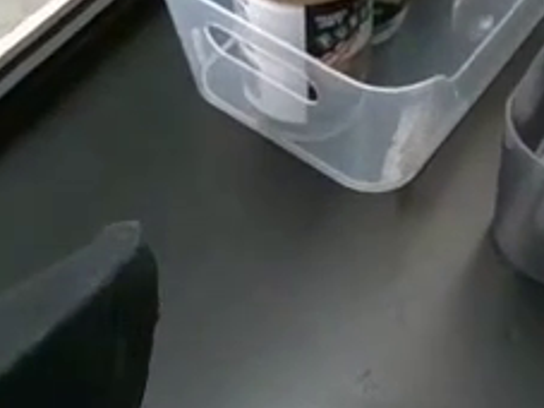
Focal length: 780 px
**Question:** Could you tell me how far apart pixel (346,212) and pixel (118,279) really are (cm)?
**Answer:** Close to 26 cm.

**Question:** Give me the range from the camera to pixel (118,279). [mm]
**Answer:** Around 90 mm.

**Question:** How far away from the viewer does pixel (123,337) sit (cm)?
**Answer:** Around 9 cm.

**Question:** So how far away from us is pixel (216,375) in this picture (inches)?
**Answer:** It's 12 in away.

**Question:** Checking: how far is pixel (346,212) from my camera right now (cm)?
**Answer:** 35 cm, roughly.

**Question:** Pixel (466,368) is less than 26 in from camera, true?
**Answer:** yes

